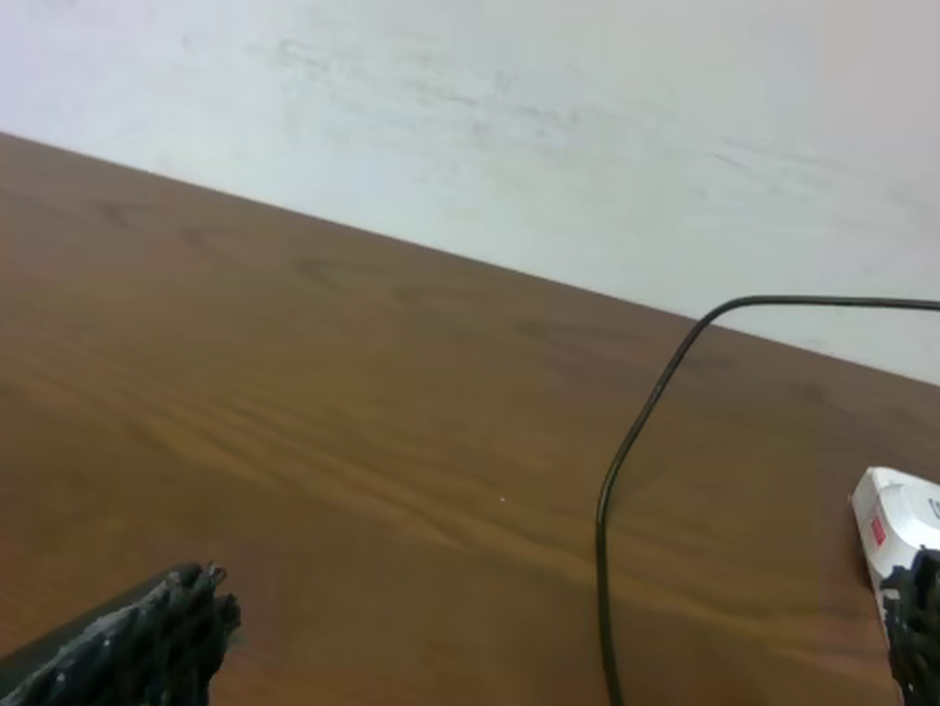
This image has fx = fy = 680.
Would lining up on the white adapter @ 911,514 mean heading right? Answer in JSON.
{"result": true}
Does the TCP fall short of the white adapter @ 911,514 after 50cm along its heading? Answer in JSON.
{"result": false}
